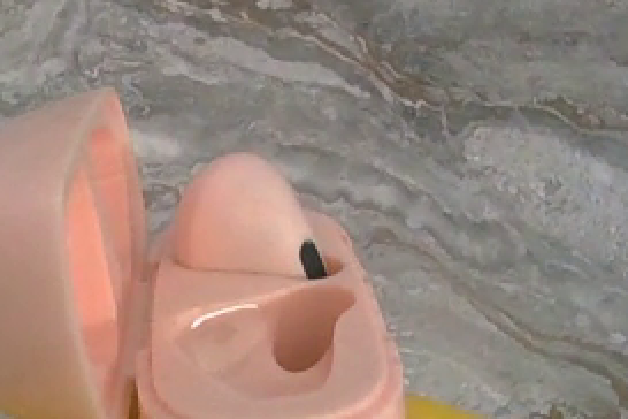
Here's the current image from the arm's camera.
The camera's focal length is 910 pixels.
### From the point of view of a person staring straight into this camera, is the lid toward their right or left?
right

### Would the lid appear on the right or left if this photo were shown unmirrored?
left

